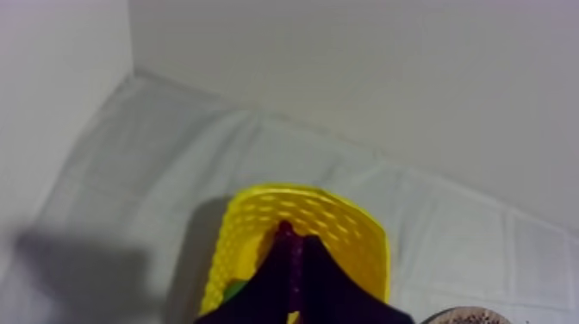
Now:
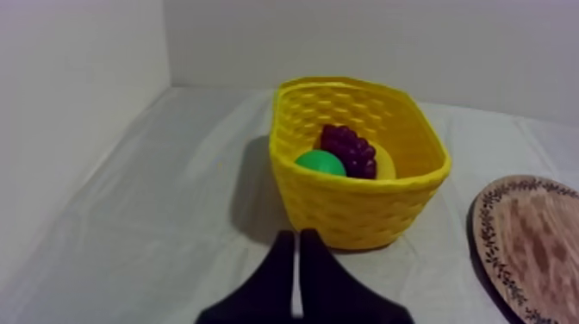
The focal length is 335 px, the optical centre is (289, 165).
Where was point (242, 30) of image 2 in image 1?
[220, 33]
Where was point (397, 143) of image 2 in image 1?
[353, 270]
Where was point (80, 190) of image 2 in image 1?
[23, 234]
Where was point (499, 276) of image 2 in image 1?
out of view
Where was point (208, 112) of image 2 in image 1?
[163, 135]
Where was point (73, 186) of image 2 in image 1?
[16, 234]
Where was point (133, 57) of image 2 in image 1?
[80, 61]
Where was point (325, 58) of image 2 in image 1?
[313, 90]
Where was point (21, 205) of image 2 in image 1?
out of view
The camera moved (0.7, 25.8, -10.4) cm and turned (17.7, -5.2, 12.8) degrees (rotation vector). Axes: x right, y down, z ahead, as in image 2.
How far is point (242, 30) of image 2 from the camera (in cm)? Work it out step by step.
Match in image 1: (220, 33)
Lens distortion: too large to triangulate
Depth by eye ≈ 66.4 cm
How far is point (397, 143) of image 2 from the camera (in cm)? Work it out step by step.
Match in image 1: (353, 270)
Lens distortion: too large to triangulate
Depth by eye ≈ 45.0 cm
